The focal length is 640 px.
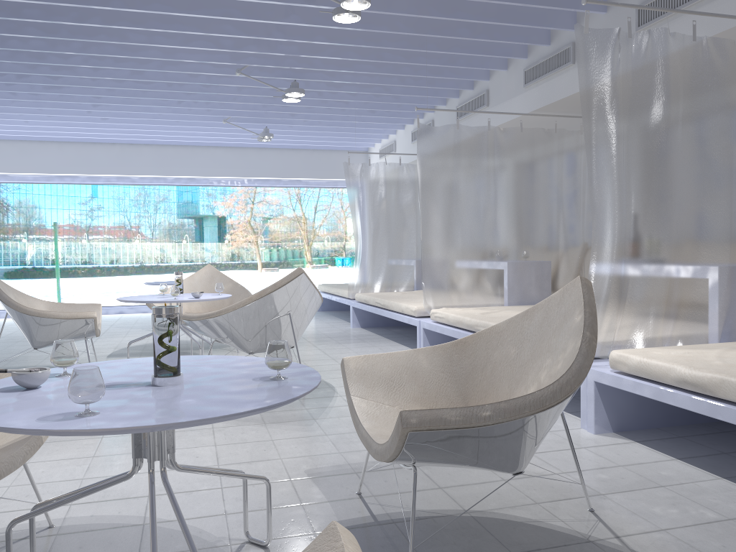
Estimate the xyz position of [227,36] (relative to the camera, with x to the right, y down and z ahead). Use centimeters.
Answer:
(-104, -177, 471)

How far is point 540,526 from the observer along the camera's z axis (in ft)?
6.37

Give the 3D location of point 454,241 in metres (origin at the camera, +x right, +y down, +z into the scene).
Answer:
(0.70, -0.27, 5.13)

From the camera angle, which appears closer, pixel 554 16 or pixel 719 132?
pixel 719 132

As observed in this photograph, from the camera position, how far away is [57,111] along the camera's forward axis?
23.8 feet

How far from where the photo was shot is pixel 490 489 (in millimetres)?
2248

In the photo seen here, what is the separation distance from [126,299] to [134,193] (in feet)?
22.5

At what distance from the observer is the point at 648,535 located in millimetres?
1869

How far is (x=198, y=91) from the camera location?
249 inches

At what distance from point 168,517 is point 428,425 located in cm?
106

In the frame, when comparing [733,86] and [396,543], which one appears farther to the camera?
[733,86]

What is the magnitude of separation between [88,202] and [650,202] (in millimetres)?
9748

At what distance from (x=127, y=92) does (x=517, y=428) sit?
6.08 m

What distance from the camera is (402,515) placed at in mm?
2038

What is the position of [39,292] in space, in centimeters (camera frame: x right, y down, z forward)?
(-541, 27, 1048)

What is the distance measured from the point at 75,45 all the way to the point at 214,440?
3725 mm

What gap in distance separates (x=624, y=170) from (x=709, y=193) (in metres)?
0.47

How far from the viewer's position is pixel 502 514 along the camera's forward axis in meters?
2.03

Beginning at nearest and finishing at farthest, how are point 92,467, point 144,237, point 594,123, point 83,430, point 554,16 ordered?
point 83,430 < point 92,467 < point 594,123 < point 554,16 < point 144,237

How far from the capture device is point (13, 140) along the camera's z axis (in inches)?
343

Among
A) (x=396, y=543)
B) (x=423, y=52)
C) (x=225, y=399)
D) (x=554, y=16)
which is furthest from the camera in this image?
(x=423, y=52)

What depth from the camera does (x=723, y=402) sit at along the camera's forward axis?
2227mm

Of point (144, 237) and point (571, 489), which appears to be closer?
point (571, 489)
